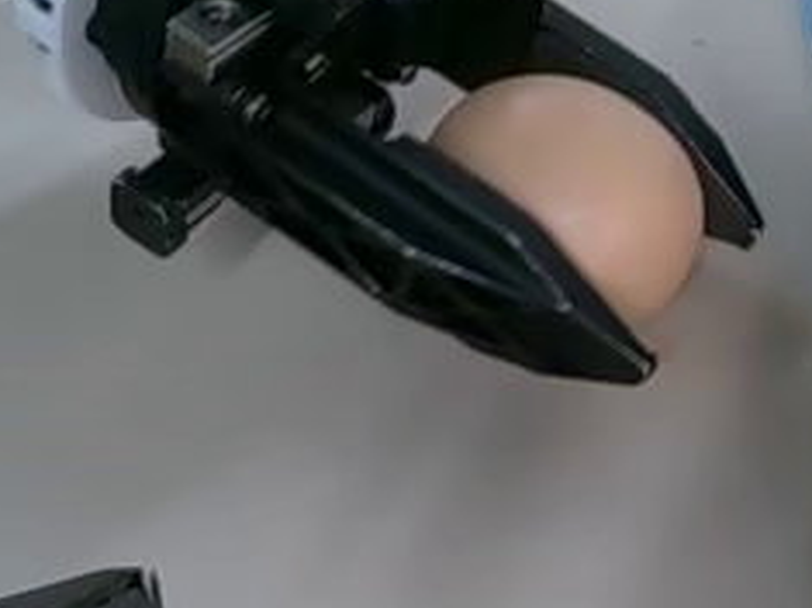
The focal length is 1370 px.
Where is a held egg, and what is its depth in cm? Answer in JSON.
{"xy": [571, 188], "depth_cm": 20.8}
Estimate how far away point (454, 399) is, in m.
0.23
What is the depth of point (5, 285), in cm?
25.3
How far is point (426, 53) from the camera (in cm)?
24.9
